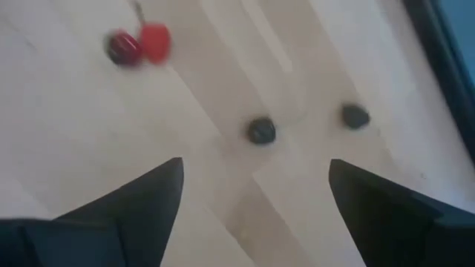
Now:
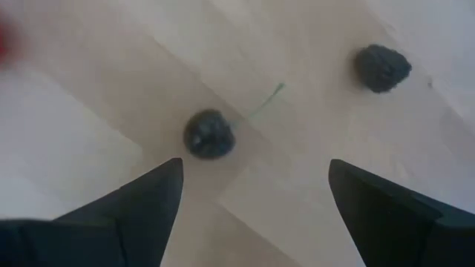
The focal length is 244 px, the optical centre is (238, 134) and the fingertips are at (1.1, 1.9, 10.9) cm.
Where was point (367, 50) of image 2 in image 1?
[349, 107]
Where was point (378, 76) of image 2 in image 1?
[354, 121]
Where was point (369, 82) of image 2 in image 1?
[349, 123]
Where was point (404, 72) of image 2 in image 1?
[367, 121]
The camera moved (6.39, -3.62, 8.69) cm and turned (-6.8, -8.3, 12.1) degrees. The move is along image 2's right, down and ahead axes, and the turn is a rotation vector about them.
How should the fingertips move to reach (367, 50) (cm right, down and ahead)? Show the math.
Match in image 1: (349, 107)
Lens distortion: small
With the camera's turn undone = (349, 107) rotated by (6.8, 8.3, -12.1) degrees = (386, 44)
Parallax in x = 386 - 367 = 19 px
Pixels from centre = 386 - 238 = 148 px
Depth = (focal length · move right - pixels from centre · move ahead) / parallax = (244 · 6.39 - 148 · 8.69) / 19 = (1559.16 - 1286.12) / 19 = 273.04 / 19 = 14.4 cm
Right of the camera = (x - centre x) · depth / focal length = (367 - 238) · 14.4 / 244 = 7.6 cm
Down from the camera = (y - centre y) · depth / focal length = (50 - 134) · 14.4 / 244 = -5.0 cm
From the fingertips = (right, down, depth) - fingertips = (7.6, -5.0, 14.4) - (1.1, 1.9, 10.9) = (6.5, -6.9, 3.5) cm
Between the fingers? no
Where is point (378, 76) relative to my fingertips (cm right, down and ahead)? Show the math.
Match in image 1: (354, 121)
Lens distortion: small
With the camera's turn undone = (354, 121) rotated by (6.8, 8.3, -12.1) degrees = (394, 59)
Parallax in y = 59 - 76 = -17 px
Pixels from centre = 59 - 134 = -75 px
Depth = (focal length · move down - pixels from centre · move ahead) / parallax = (244 · (-3.62) - (-75) · 8.69) / (-17) = (-883.28 - (-651.75)) / (-17) = -231.53 / (-17) = 13.6 cm
Right of the camera = (x - centre x) · depth / focal length = (378 - 238) · 13.6 / 244 = 7.8 cm
Down from the camera = (y - centre y) · depth / focal length = (76 - 134) · 13.6 / 244 = -3.2 cm
From the fingertips = (right, down, depth) - fingertips = (7.8, -3.2, 13.6) - (1.1, 1.9, 10.9) = (6.7, -5.1, 2.7) cm
Between the fingers? no
